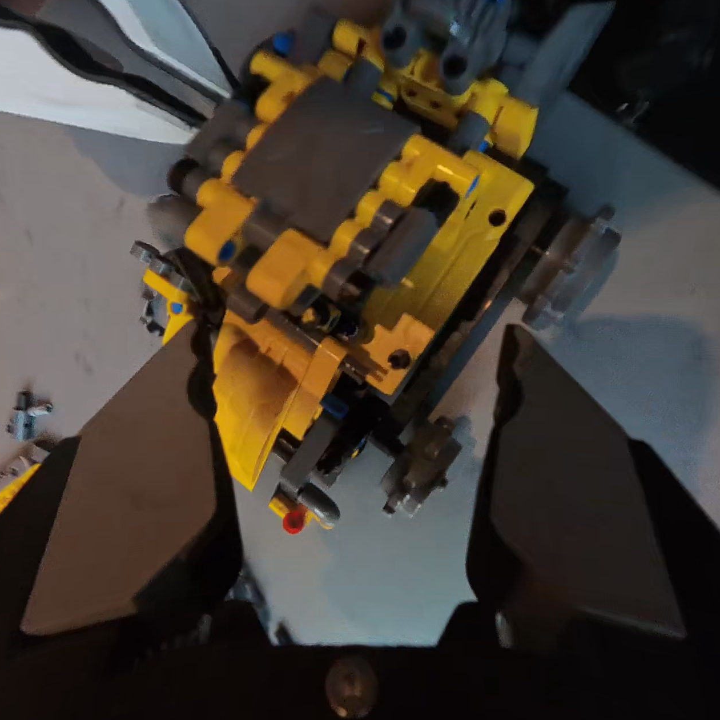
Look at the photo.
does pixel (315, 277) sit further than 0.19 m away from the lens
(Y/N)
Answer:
N
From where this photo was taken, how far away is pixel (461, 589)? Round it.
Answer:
0.18 m
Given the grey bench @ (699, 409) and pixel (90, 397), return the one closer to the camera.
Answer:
the grey bench @ (699, 409)
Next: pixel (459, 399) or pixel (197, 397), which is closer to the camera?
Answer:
pixel (197, 397)
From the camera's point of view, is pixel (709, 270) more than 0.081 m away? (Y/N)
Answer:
Y
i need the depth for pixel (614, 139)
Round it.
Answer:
0.15 m
